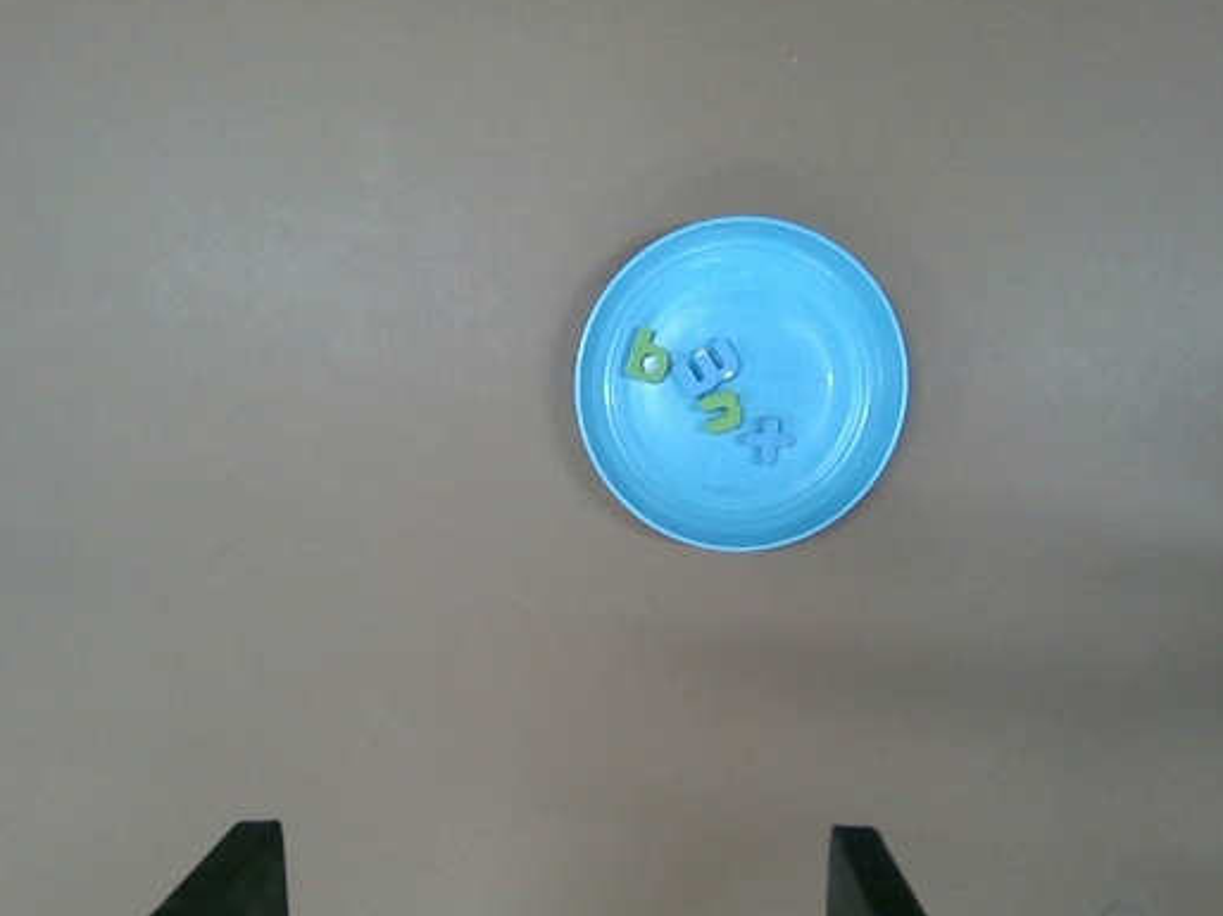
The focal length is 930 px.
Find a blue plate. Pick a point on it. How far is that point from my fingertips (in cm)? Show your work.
Where the fingertips would meet: pixel (556, 877), depth ≈ 16.4 cm
Blue plate: pixel (741, 369), depth ≈ 57.1 cm
Forward = object depth − fingertip depth = 57.1 − 16.4 = 40.7 cm
Right of the fingertips ≈ 8.9 cm
Down from the fingertips ≈ -16.1 cm
Total distance = √(forward² + right² + down²) = √(40.7² + 8.9² + (-16.1)²) = 44.7 cm
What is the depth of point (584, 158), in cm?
56.0
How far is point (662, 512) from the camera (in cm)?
57.5
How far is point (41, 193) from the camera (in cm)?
57.0
